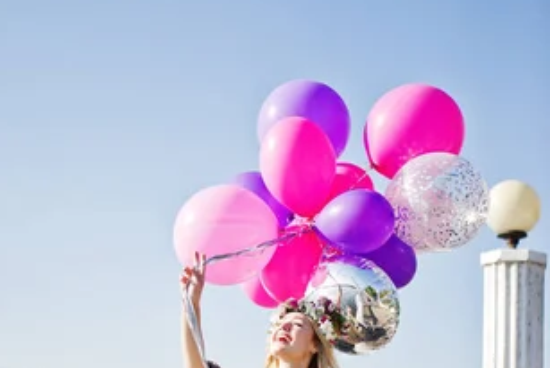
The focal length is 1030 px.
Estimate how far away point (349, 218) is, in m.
4.543
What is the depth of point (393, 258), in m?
4.922
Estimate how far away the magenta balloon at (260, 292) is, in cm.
501.2
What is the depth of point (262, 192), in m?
4.879
